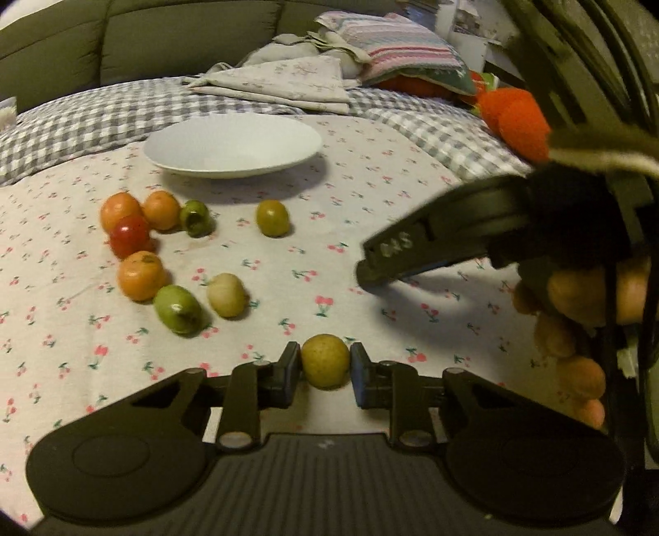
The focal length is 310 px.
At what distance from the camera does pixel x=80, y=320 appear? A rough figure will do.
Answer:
16 centimetres
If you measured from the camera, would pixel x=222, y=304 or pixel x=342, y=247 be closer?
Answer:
pixel x=222, y=304
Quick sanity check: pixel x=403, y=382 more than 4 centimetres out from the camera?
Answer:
yep
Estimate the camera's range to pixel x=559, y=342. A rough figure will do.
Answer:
9 centimetres
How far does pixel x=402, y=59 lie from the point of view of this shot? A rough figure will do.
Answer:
57 centimetres
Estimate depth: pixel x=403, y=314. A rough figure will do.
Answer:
21 centimetres
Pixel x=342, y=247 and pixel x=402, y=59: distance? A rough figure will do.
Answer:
60 centimetres
